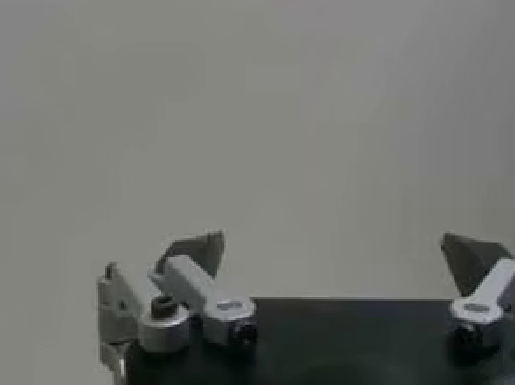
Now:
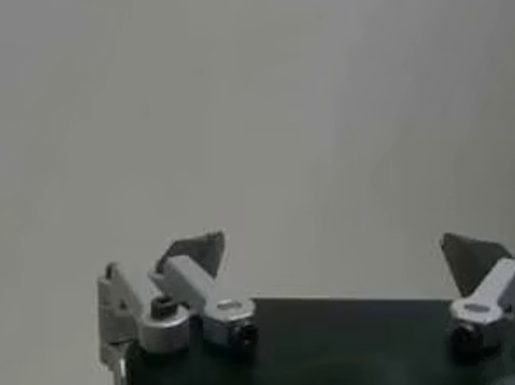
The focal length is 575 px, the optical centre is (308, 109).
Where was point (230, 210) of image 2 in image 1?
[258, 271]
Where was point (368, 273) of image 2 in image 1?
hidden
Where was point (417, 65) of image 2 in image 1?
[445, 122]
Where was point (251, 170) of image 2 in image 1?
[279, 229]
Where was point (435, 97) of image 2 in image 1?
[464, 153]
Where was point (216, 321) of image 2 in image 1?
on the gripper
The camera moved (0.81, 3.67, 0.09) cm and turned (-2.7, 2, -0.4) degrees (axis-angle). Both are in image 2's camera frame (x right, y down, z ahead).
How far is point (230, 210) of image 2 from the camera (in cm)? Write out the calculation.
Same point in image 1: (258, 271)
Lens distortion: small
Without the rotation = (258, 271) rotated by (2.7, -2, 0.4) degrees = (237, 242)
Parallax in y = 242 - 210 = 32 px
Pixels from centre = 242 - 109 = 133 px
Depth = (focal length * move down - pixels from centre * move ahead) / parallax = (575 * 3.67 - 133 * 0.09) / 32 = (2110.25 - 11.97) / 32 = 2098.28 / 32 = 65.6 cm
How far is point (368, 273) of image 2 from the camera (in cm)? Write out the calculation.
Same point in image 1: hidden, so can't triangulate
Depth by eye: about 66.2 cm
